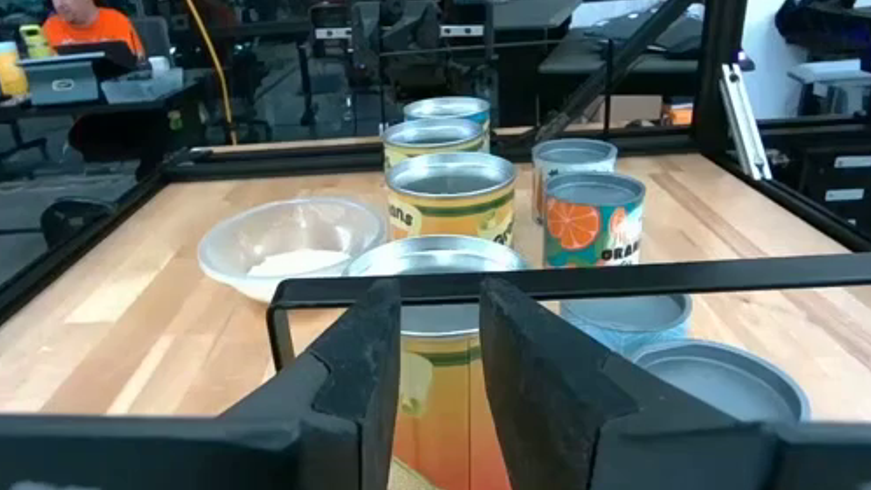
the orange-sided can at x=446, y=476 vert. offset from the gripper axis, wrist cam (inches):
down: 3.6
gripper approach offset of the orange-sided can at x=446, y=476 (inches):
1.8
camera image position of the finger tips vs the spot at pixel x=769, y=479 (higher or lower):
higher
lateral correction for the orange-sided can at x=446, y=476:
right
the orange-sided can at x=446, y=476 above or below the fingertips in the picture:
below
